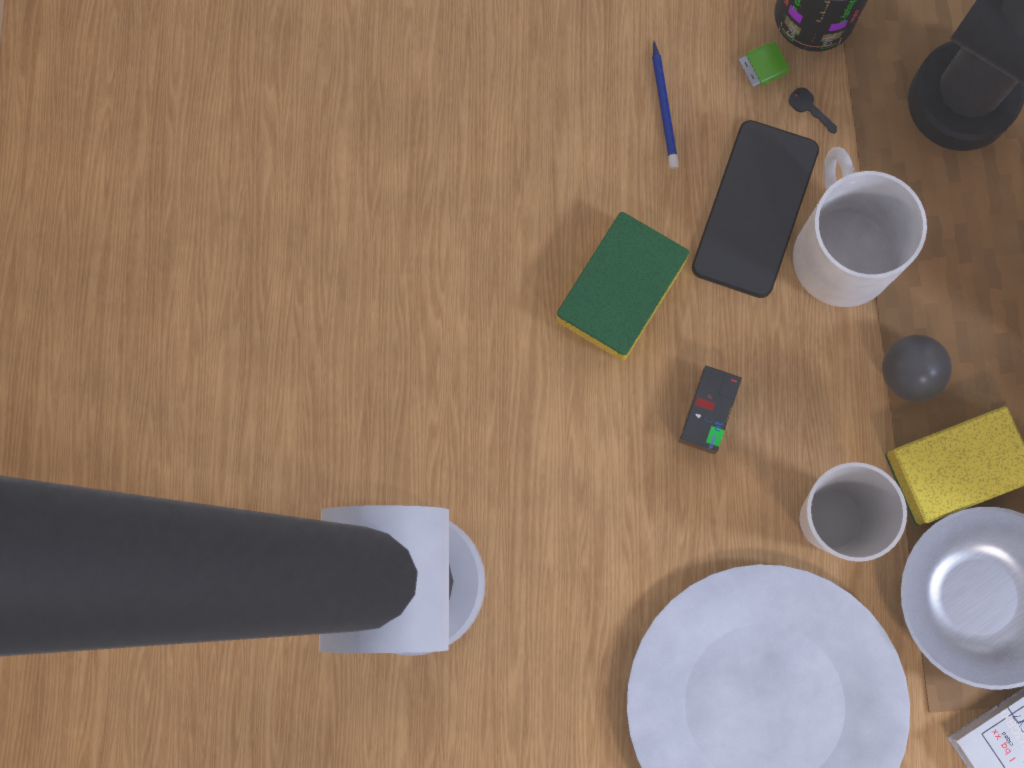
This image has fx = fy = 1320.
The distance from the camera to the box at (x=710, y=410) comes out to 111.9 cm.
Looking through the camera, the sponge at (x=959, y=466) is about 109.2 cm away.
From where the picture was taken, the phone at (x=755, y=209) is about 116.5 cm away.
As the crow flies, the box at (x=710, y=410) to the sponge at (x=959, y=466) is 20.9 cm.
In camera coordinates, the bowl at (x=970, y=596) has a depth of 110.5 cm.
